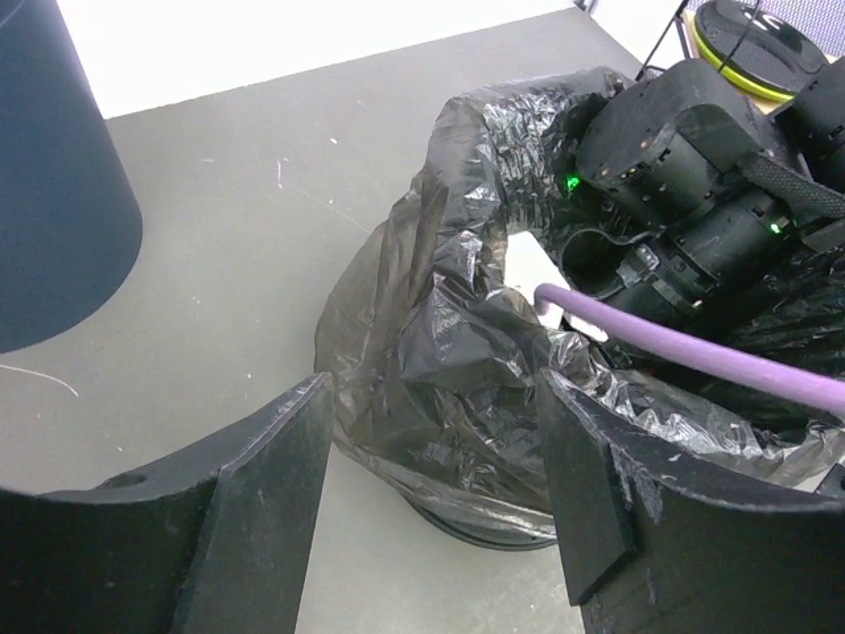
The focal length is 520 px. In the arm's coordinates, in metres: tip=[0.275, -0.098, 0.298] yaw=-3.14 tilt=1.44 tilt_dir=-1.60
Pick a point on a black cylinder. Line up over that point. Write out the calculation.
Black cylinder: at (69, 208)
Going straight down, the gripper lands at: (359, 543)
Error right in the image ≈ -0.224 m
Error up in the image ≈ 0.185 m
Image right, in the arm's axes = (cos(yaw), sin(yaw)) = (cos(-3.14), sin(-3.14)) = (-1.000, -0.002)
Image up, in the arm's axes = (-sin(yaw), cos(yaw)) = (0.002, -1.000)
Move = error right * image right + error up * image up = -0.224 * (-1.000, -0.002) + 0.185 * (0.002, -1.000) = (0.224, -0.185) m
Target = tip + move = (0.275, -0.098) + (0.224, -0.185) = (0.499, -0.283) m
Distance to move = sqrt(0.224^2 + (-0.185)^2) = 0.291 m
Lined up to begin with (within 0.02 m)? 0.291 >= 0.02, so no
